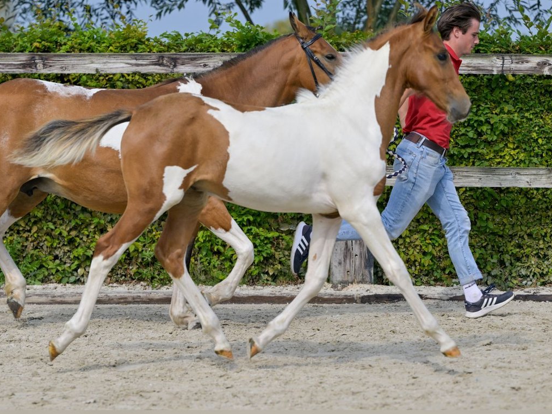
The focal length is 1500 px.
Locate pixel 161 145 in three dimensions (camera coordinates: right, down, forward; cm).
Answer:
(-57, -31, 746)

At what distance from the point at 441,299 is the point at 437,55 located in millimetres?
4402

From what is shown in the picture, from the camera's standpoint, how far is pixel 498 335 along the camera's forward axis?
9475mm

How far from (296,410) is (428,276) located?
7022mm

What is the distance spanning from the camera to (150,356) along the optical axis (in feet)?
28.2

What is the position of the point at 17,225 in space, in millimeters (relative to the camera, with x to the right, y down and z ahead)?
(-2232, 160, 12959)

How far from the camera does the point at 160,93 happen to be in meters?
10.0

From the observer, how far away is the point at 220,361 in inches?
325

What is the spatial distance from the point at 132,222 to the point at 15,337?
96.3 inches

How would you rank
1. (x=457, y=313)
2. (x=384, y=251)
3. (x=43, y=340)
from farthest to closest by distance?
(x=457, y=313), (x=43, y=340), (x=384, y=251)

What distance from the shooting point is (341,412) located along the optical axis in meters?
6.23

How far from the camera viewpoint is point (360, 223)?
7.70 metres

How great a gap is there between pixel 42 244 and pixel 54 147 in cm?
533

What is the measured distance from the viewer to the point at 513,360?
8075 mm

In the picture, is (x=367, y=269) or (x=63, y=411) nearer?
(x=63, y=411)

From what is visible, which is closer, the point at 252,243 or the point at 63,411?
the point at 63,411

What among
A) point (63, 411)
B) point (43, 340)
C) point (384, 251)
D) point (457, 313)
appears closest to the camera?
point (63, 411)

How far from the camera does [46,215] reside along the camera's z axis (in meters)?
12.9

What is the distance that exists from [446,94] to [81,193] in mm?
2799

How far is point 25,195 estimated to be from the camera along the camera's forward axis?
423 inches

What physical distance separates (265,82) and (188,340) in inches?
78.4

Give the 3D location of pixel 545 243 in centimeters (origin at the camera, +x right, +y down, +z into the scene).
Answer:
(234, 32, 1307)

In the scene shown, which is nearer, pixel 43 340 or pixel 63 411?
pixel 63 411
